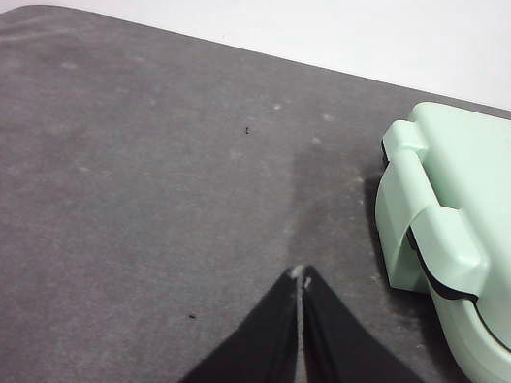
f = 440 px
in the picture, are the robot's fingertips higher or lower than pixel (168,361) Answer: Higher.
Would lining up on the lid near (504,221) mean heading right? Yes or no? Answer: Yes.
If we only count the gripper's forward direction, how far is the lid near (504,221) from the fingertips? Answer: 121 millimeters forward.
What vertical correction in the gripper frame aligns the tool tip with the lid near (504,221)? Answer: 41 millimeters down.
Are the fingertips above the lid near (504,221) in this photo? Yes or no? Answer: No.
